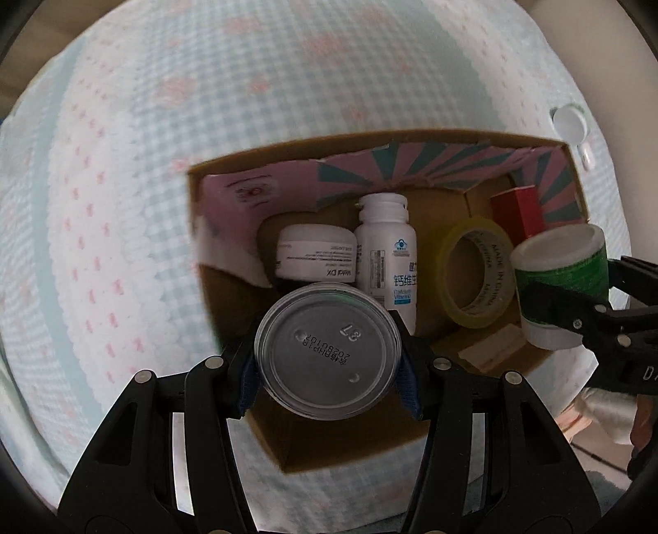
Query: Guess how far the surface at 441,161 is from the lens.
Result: 15.6 cm.
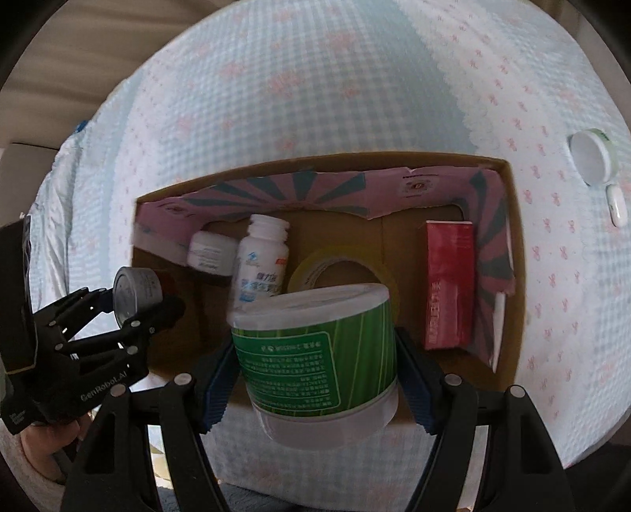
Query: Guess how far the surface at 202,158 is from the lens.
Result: 27.5 cm.
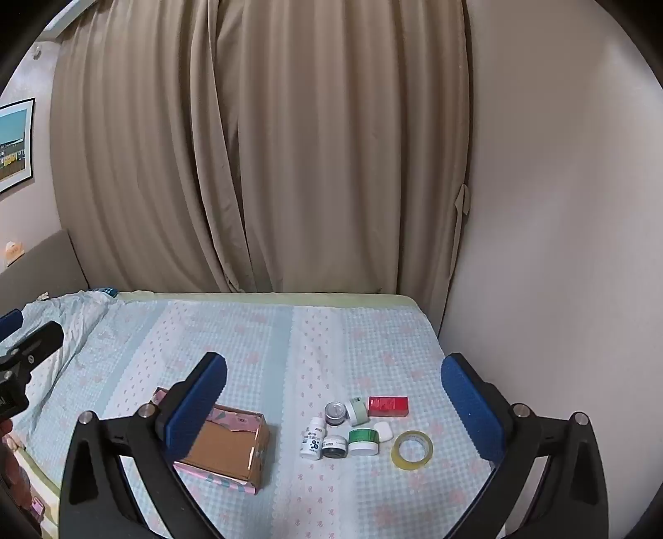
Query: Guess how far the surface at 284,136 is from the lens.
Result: 71.3 cm.
